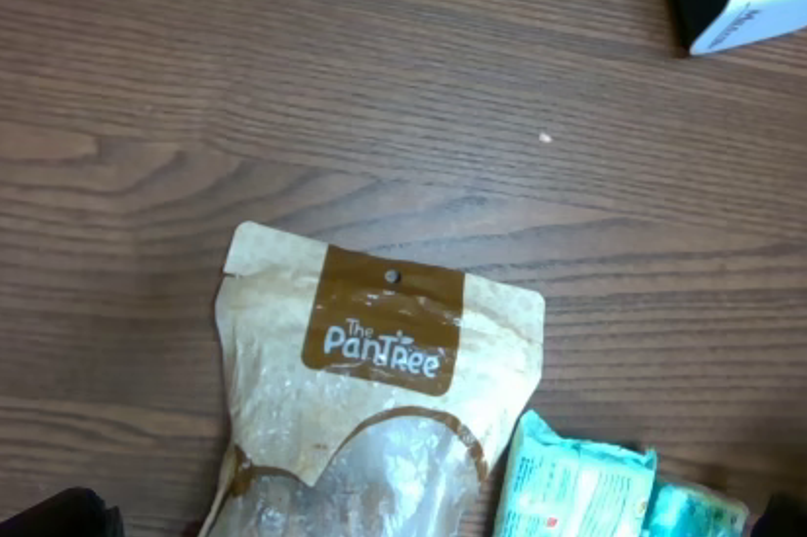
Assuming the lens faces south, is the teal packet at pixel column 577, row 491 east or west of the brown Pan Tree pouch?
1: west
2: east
1
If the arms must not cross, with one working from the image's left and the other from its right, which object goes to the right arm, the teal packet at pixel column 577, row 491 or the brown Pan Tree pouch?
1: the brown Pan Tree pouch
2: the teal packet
2
